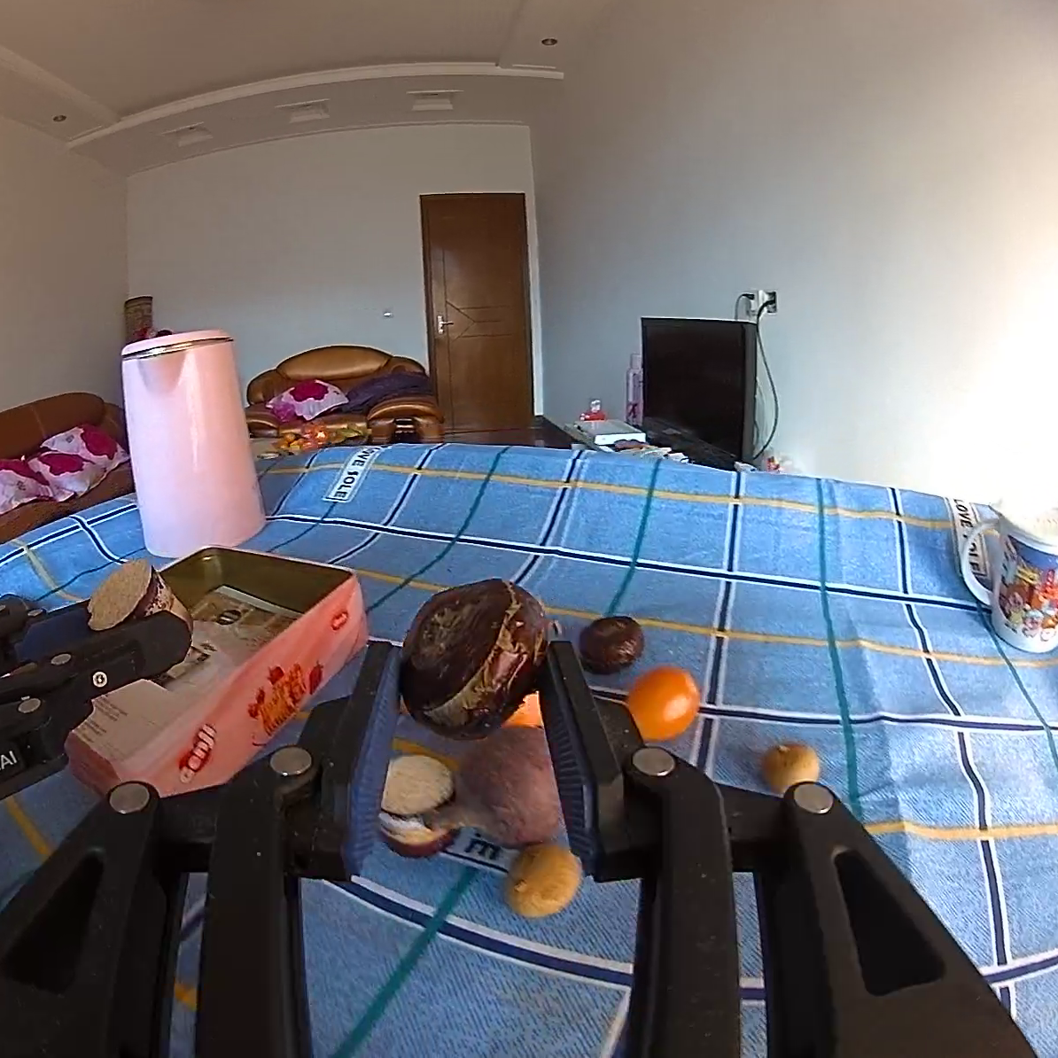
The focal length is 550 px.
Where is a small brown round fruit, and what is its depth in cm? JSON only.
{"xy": [791, 764], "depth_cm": 18.7}
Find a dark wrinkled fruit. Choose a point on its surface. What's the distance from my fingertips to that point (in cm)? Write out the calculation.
Where the fingertips would meet: at (470, 666), depth: about 12.9 cm
Dark wrinkled fruit: at (476, 643), depth: about 10.8 cm
Ahead = object depth - fingertip depth = 10.8 - 12.9 = -2.1 cm
Right of the fingertips: about 0.1 cm
Down from the fingertips: about -1.1 cm
Distance = sqrt(ahead^2 + right^2 + down^2) = sqrt((-2.1)^2 + 0.1^2 + (-1.1)^2) = 2.4 cm
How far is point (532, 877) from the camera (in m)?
0.155
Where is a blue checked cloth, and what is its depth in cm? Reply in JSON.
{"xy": [820, 616], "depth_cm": 31.7}
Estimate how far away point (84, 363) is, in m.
3.188
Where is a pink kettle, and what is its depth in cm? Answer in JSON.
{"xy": [190, 452], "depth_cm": 46.7}
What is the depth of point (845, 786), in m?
0.181
